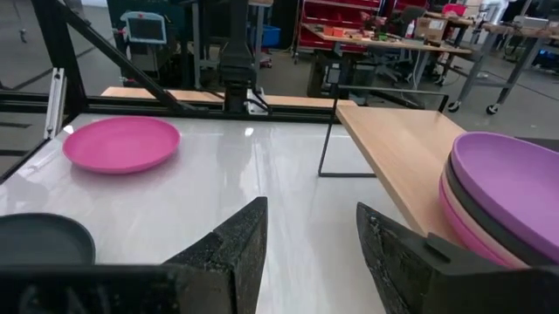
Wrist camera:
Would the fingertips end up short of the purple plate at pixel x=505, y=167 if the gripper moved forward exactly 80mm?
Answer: yes
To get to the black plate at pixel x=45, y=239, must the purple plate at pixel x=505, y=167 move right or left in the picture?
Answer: left
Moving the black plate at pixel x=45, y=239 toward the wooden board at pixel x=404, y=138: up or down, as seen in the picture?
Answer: up
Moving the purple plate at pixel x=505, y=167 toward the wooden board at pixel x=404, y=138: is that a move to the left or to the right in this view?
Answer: left
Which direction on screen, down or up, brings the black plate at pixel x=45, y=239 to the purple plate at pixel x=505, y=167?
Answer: up
